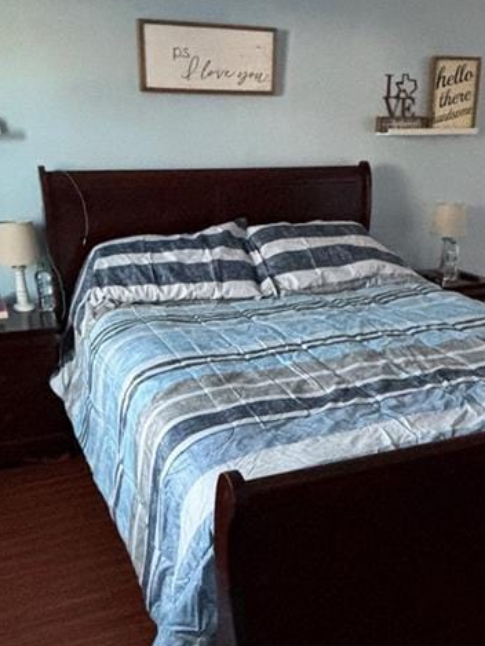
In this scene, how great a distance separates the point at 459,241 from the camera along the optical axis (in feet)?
12.9

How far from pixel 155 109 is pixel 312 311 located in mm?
1264

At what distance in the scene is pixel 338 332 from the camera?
2265 mm

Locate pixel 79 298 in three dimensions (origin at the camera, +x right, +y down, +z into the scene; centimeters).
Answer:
(-68, -10, 277)

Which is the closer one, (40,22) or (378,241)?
(40,22)

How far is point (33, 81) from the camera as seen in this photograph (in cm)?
287

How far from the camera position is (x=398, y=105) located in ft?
11.5

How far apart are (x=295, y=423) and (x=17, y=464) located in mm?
1696

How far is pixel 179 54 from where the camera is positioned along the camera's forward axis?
9.95ft

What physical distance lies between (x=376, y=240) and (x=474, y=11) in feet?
4.29

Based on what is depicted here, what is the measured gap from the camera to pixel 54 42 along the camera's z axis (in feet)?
9.39

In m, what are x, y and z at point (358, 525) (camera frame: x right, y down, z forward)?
(0.20, 0.35, 1.09)

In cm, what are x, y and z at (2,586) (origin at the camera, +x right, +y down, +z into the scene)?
(-77, 85, 205)

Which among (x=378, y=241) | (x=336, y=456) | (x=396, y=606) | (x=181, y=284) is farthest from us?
(x=378, y=241)

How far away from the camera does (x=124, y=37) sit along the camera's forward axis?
295cm

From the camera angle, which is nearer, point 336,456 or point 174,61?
point 336,456

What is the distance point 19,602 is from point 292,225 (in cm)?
196

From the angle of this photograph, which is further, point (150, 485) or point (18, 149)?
point (18, 149)

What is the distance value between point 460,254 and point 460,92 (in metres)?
0.91

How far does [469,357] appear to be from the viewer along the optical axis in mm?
2007

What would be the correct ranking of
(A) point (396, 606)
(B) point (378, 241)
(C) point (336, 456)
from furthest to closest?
1. (B) point (378, 241)
2. (C) point (336, 456)
3. (A) point (396, 606)

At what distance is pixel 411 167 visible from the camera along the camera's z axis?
368cm

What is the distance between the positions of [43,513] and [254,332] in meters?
1.07
